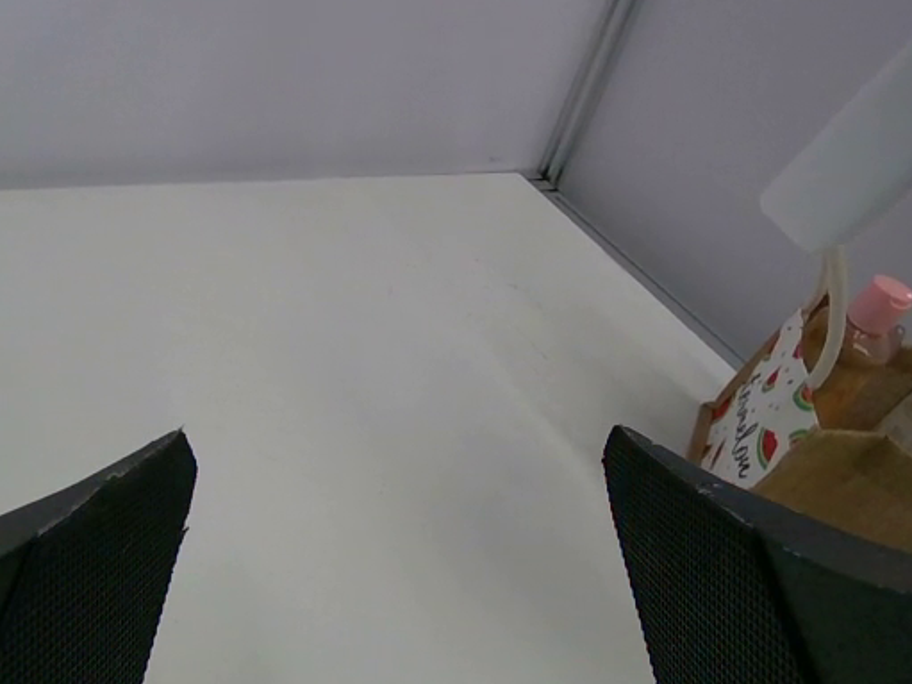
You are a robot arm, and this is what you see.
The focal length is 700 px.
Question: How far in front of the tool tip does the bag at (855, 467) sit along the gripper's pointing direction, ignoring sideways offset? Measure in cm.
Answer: 13.7 cm.

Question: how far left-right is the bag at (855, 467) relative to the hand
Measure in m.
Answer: Right by 0.276 m.

